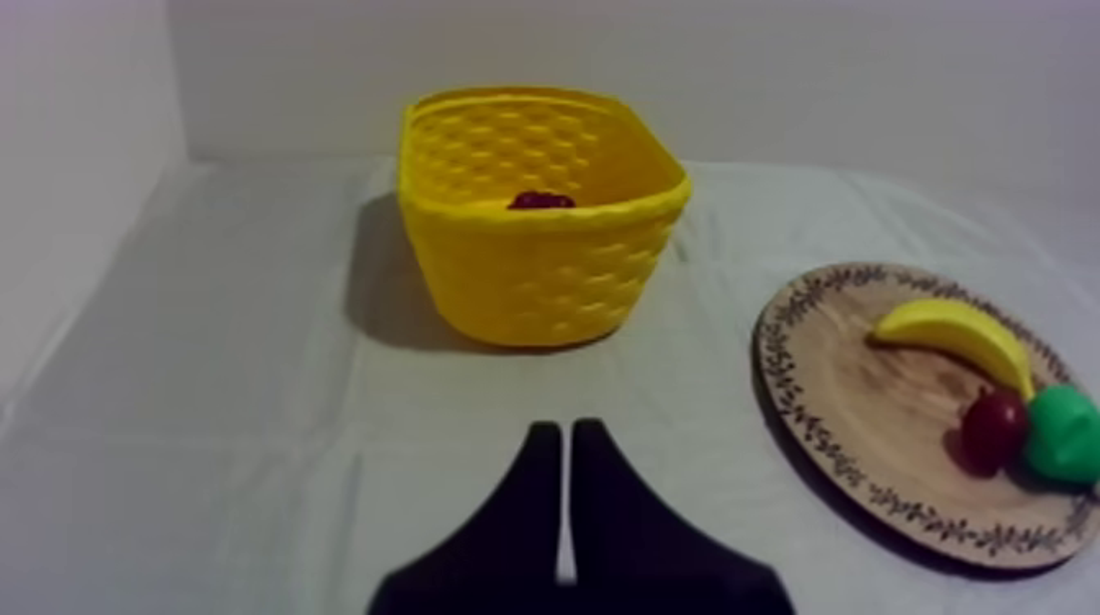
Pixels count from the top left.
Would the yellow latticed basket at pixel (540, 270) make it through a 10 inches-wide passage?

Yes

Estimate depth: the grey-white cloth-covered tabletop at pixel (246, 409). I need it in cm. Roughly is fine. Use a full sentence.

From the viewpoint of this photo, the grey-white cloth-covered tabletop at pixel (246, 409) is 37 centimetres away.

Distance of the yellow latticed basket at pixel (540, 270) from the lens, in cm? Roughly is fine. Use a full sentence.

In this image, the depth of the yellow latticed basket at pixel (540, 270) is roughly 38 centimetres.

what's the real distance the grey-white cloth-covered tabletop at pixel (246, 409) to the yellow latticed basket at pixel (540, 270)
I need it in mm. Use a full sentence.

The real-world distance between the grey-white cloth-covered tabletop at pixel (246, 409) and the yellow latticed basket at pixel (540, 270) is approximately 209 millimetres.

